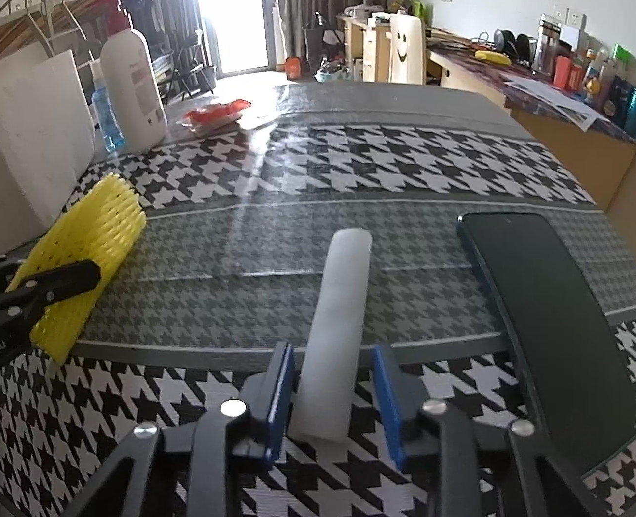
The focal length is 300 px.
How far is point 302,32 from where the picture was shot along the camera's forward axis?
8.718ft

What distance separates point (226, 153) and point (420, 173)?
17.1cm

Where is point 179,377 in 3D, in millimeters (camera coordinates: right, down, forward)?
(-66, 55, 124)

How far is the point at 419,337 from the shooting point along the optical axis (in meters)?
0.132

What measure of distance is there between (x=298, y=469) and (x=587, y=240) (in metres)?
0.255

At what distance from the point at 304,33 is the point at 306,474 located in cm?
365.5

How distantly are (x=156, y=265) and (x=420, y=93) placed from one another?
15.22 inches

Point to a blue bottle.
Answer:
(105, 111)

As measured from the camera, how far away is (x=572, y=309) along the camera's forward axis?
0.387 feet

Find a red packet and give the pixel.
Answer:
(214, 116)

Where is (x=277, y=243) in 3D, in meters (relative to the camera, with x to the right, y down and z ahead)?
(-0.024, -0.009, 0.176)

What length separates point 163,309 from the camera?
14.9 centimetres

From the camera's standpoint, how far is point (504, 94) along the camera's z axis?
41.8 cm

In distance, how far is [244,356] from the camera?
131mm

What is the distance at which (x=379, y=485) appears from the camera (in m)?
0.090

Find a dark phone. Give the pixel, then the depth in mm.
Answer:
(552, 312), 118 mm

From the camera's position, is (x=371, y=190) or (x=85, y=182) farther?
(x=85, y=182)

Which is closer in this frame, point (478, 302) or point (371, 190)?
point (478, 302)

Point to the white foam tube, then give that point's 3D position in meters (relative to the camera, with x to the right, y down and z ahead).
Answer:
(340, 312), at (0.010, 0.024, 0.132)

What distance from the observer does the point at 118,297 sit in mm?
156

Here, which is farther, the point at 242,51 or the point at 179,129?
the point at 242,51

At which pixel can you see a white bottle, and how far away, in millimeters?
[133, 86], 229 millimeters
